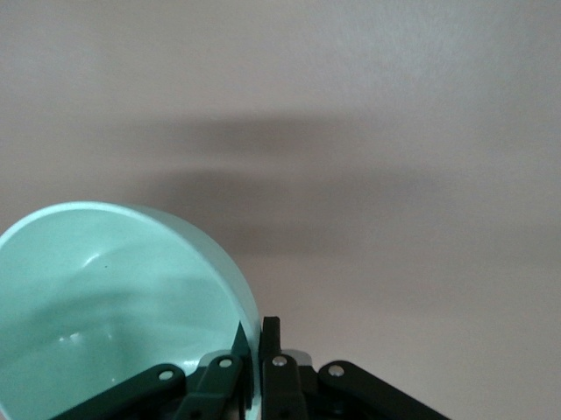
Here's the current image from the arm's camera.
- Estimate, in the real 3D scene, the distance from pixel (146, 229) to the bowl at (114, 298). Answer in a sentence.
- A straight line from pixel (146, 229) to the bowl at (114, 298) would be 4.7 centimetres long.
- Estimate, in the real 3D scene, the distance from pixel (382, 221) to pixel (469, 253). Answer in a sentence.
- A straight line from pixel (382, 221) to pixel (469, 253) would be 7.6 centimetres long.
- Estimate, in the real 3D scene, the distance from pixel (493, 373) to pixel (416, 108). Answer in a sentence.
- A straight line from pixel (493, 373) to pixel (416, 108) would be 25.4 centimetres long.
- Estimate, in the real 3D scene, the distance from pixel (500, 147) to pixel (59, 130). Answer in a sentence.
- A straight line from pixel (500, 147) to pixel (59, 130) would be 35.9 centimetres long.
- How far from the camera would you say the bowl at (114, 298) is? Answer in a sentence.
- In this image, the depth of the bowl at (114, 298) is roughly 18.4 centimetres.
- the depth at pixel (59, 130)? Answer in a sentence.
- Pixel (59, 130) lies at roughly 29.3 centimetres from the camera.
